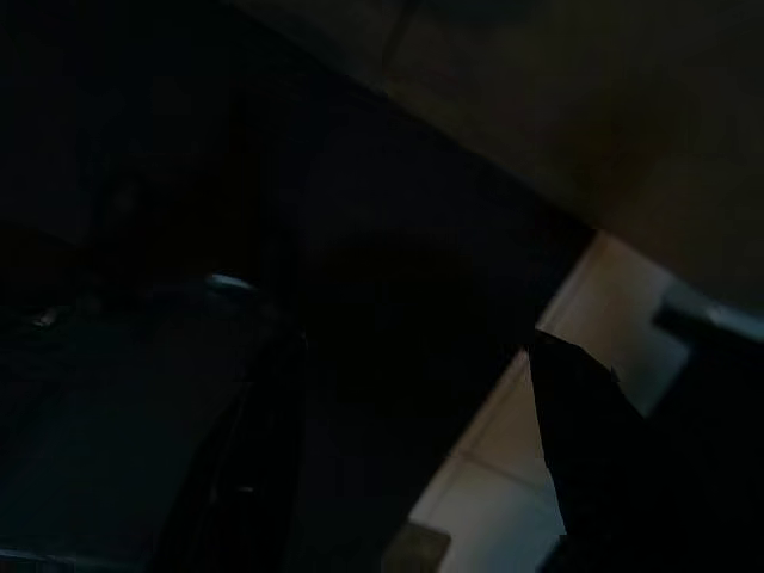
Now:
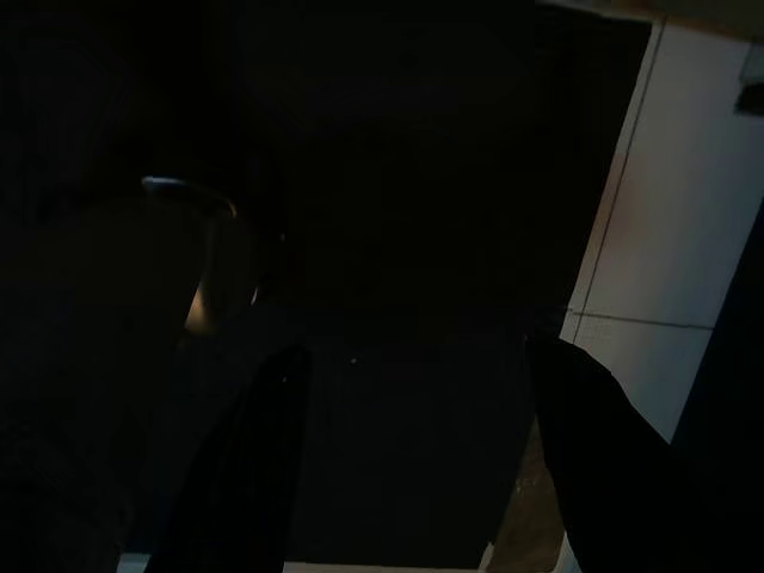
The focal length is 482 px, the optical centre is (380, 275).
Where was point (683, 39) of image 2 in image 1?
[626, 247]
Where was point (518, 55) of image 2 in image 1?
[479, 208]
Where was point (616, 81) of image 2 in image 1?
[559, 261]
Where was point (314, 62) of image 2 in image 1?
[293, 146]
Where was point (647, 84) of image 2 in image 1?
[585, 272]
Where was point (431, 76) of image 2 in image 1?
[395, 197]
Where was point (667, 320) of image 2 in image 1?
[544, 489]
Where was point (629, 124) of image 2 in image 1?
[560, 302]
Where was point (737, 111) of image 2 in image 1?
[656, 324]
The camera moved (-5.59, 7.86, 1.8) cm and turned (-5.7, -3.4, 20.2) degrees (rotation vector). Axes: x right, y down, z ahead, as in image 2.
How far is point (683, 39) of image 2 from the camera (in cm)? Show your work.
Match in image 1: (626, 247)
Lens distortion: small
Without the rotation = (626, 247) rotated by (5.7, 3.4, -20.2) degrees = (633, 104)
Parallax in y = 104 − 39 = 65 px
Pixels from centre = 104 − 275 = -171 px
Depth = (focal length × move down − pixels from centre × move ahead) / parallax = (482 × 7.86 − (-171) × 1.8) / 65 = (3788.52 − (-307.8)) / 65 = 4096.32 / 65 = 63.0 cm
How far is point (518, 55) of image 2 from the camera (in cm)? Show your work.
Match in image 1: (479, 208)
Lens distortion: small
Without the rotation = (479, 208) rotated by (5.7, 3.4, -20.2) degrees = (472, 122)
Parallax in y = 122 − 55 = 67 px
Pixels from centre = 122 − 275 = -153 px
Depth = (focal length × move down − pixels from centre × move ahead) / parallax = (482 × 7.86 − (-153) × 1.8) / 67 = (3788.52 − (-275.4)) / 67 = 4063.92 / 67 = 60.7 cm
